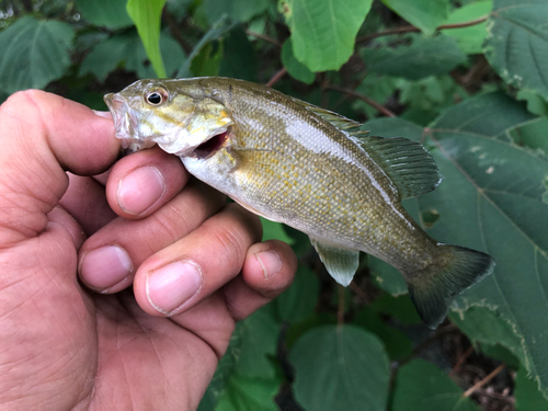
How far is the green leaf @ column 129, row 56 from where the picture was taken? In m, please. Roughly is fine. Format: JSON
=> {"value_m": 0.26}
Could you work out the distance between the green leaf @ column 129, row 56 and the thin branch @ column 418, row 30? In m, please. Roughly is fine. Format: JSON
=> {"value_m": 0.16}
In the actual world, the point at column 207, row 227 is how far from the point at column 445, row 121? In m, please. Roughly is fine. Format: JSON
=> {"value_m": 0.12}
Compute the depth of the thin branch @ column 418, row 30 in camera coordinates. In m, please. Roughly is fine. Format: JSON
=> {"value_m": 0.24}
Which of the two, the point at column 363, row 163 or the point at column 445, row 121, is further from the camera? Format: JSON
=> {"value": "point at column 445, row 121"}
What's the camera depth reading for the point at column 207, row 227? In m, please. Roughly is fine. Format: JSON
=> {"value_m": 0.16}
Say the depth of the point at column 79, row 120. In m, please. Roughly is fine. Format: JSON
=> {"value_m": 0.14}
